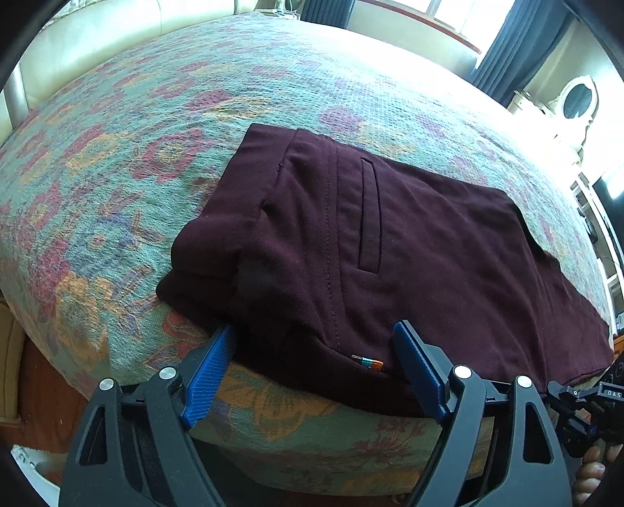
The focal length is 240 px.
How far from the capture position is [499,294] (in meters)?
0.140

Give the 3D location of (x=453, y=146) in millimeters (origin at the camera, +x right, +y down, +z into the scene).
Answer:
(205, -164, 275)

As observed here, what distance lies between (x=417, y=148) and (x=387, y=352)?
0.239 metres

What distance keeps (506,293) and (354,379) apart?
0.145 metres

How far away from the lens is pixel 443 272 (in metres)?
0.136

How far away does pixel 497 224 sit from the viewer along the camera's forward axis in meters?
0.175

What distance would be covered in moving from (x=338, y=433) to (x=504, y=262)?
18.3cm

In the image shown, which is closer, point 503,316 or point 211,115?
point 503,316

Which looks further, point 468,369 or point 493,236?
point 493,236

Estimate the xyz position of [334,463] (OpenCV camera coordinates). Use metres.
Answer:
(0.011, 0.109, 0.091)

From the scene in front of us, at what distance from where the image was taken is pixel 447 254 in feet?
0.476

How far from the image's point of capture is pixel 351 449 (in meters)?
0.095

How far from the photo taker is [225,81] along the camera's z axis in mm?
249

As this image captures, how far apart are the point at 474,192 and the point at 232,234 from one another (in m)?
0.228

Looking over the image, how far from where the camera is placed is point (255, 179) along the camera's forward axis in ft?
0.453

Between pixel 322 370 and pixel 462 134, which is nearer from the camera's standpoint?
pixel 322 370

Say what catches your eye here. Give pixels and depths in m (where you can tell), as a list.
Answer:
- floral bedspread (137, 156): 0.157 m
- white ornate mirror (577, 101)

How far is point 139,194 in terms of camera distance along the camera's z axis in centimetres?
14.0
